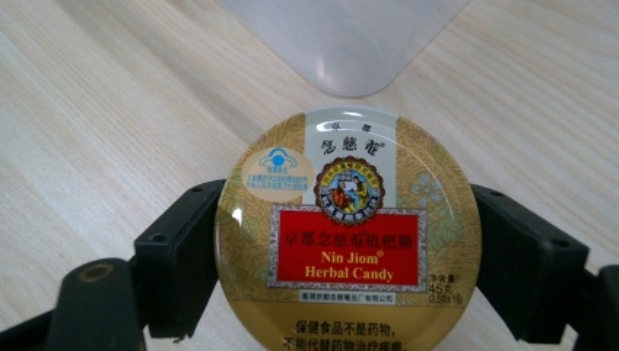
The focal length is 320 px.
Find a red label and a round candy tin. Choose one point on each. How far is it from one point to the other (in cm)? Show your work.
Red label: at (329, 252), depth ~ 7.1 cm
Round candy tin: at (349, 243), depth ~ 7.1 cm
Difference in the image plane ~ 0.5 cm
Depth difference = 7.1 - 7.1 = 0.0 cm
Distance = sqrt(difference in the image plane**2 + depth difference**2) = sqrt(0.5**2 + 0.0**2) = 0.5 cm
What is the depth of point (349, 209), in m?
0.072
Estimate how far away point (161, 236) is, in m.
0.063
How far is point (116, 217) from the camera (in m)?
0.149
